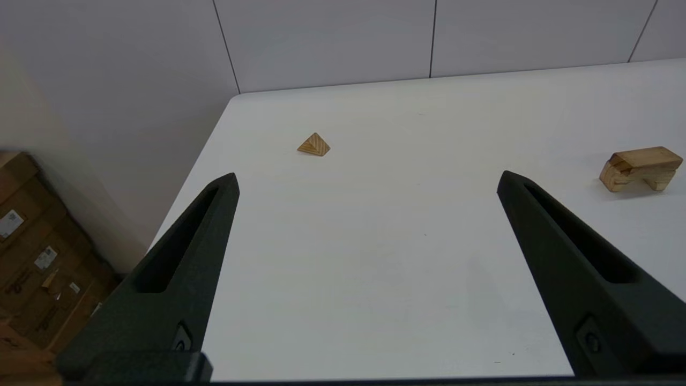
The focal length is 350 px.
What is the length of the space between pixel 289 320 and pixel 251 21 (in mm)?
564

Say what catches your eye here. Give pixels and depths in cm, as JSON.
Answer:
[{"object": "triangular building blocks", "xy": [314, 145], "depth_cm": 53.1}, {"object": "table", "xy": [375, 257], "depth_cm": 37.1}, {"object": "arched building blocks", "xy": [640, 168], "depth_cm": 38.9}]

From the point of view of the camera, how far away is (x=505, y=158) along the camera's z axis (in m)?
0.49

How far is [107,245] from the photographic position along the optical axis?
1133 mm

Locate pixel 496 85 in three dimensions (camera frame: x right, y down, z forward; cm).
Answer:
(28.8, -21.9, 67.0)

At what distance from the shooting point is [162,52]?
67.5 cm

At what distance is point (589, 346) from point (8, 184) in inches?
46.32

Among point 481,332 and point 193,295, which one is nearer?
point 193,295

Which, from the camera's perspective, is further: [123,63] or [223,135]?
[123,63]

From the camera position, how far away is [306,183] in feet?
1.56

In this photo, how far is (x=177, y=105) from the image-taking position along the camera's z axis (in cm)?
74.9

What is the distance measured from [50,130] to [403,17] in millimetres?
879

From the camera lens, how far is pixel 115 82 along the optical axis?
0.71 m

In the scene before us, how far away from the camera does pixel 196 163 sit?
1.747 feet

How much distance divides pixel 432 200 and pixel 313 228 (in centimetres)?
15.2

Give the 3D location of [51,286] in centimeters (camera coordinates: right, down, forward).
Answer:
(-83.7, 24.9, 96.5)

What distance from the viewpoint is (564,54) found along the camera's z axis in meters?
0.70

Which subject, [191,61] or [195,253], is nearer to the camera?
[195,253]
